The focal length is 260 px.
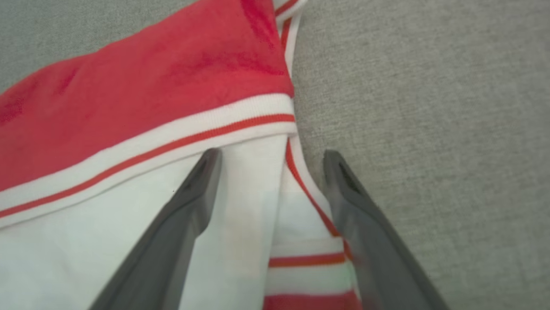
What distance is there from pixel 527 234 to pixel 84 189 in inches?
7.38

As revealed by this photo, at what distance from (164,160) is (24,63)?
13.9 cm

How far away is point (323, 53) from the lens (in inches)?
4.78

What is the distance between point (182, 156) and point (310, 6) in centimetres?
9.7

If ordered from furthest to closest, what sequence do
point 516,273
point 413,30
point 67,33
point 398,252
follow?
point 67,33
point 413,30
point 516,273
point 398,252

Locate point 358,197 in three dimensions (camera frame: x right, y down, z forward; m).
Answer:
(0.026, 0.013, 0.081)

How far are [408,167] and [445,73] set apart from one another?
1.79 inches

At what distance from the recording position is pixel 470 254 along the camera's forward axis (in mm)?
99

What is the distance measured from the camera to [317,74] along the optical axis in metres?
0.12

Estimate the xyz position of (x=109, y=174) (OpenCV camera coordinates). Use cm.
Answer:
(-7.5, 0.9, 11.8)

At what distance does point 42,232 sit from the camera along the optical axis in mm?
121

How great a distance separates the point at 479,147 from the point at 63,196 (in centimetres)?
18.6

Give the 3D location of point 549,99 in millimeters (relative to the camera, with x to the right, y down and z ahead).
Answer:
(115, -23, 102)

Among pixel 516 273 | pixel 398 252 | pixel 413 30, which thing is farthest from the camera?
pixel 413 30

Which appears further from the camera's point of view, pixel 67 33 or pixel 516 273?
pixel 67 33

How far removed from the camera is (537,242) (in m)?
0.10

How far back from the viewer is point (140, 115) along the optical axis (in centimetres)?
11.7

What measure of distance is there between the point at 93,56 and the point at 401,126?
0.512ft

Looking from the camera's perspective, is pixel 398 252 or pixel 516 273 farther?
pixel 516 273

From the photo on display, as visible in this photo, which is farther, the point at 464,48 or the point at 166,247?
the point at 464,48

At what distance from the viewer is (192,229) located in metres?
0.08

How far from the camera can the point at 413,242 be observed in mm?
103

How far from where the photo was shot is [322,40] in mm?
123
